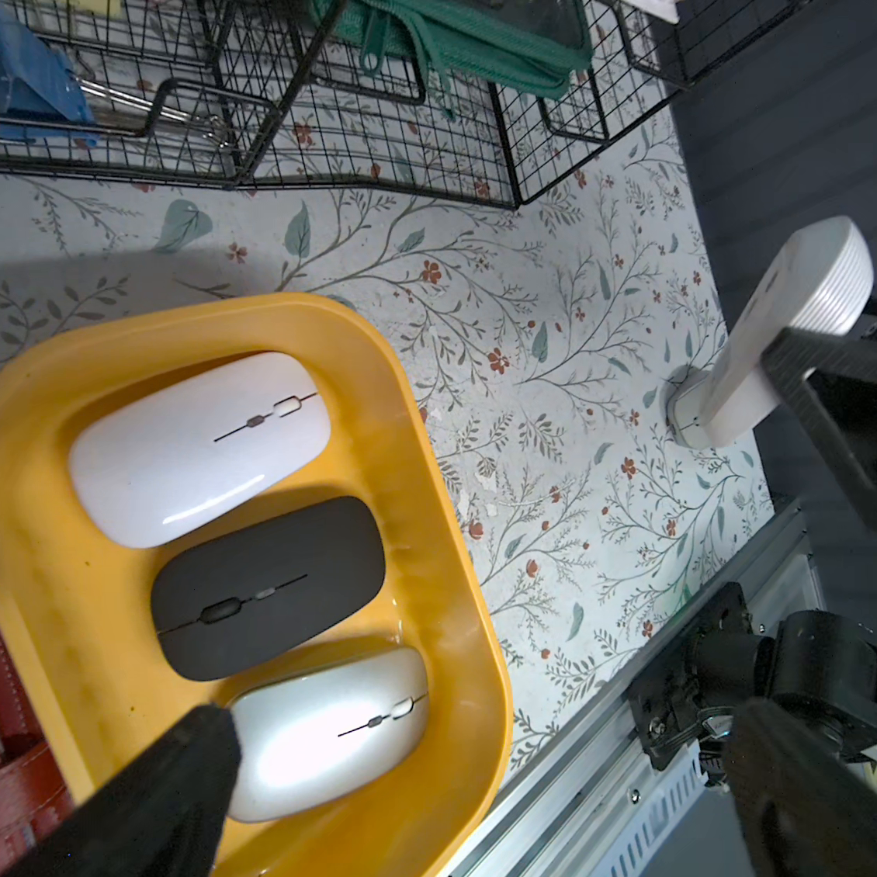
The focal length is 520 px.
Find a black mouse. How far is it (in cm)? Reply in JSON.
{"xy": [261, 587], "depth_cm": 23.2}
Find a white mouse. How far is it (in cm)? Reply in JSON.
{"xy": [193, 448], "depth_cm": 22.3}
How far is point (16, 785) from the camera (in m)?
0.180
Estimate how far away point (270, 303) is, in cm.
21.4
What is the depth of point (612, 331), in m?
0.467
